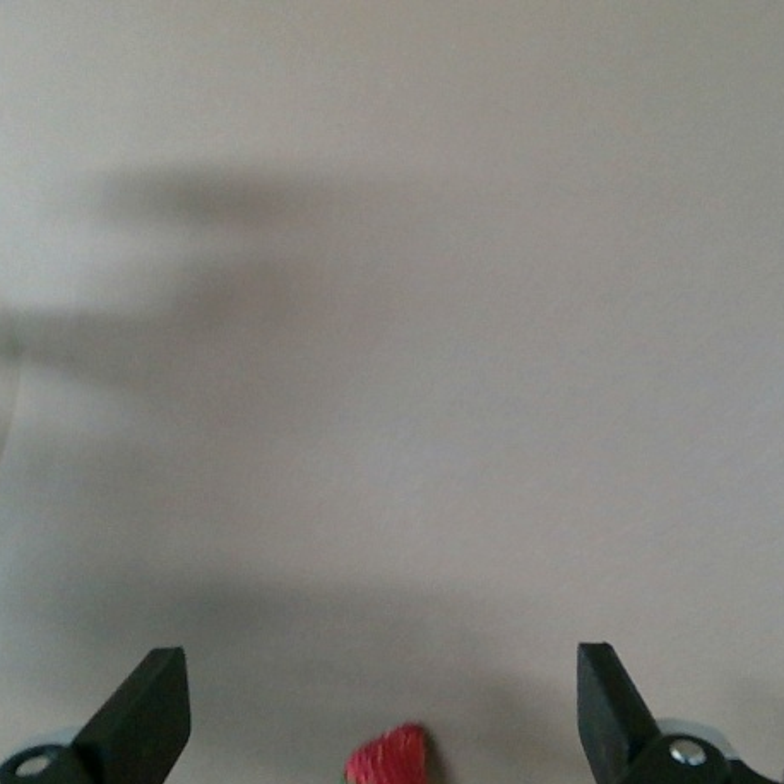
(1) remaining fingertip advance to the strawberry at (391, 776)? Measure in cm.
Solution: 5.6 cm
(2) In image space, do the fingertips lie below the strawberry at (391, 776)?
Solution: no
